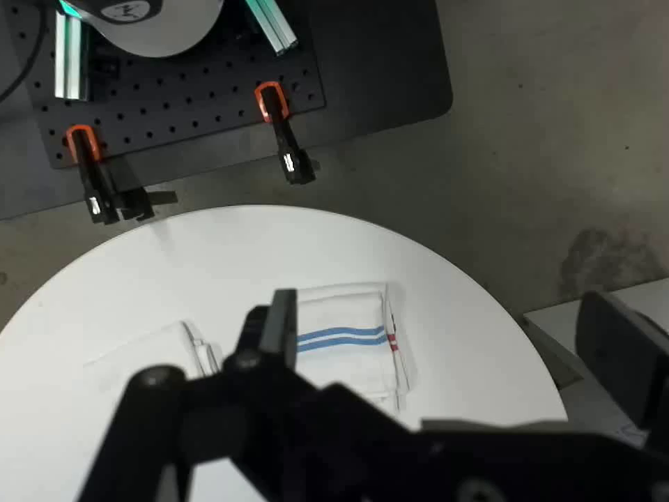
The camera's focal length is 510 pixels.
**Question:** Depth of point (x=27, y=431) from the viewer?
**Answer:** 75.2 cm

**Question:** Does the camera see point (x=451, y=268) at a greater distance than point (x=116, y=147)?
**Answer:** Yep

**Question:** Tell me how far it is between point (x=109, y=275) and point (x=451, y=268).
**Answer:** 46.8 cm

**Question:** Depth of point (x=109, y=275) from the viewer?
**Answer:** 70.0 cm

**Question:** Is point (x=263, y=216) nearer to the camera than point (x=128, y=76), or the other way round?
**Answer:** Point (x=128, y=76)

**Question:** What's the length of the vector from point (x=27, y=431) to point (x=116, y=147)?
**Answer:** 46.6 cm

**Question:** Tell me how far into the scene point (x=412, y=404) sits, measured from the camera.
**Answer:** 74.3 cm

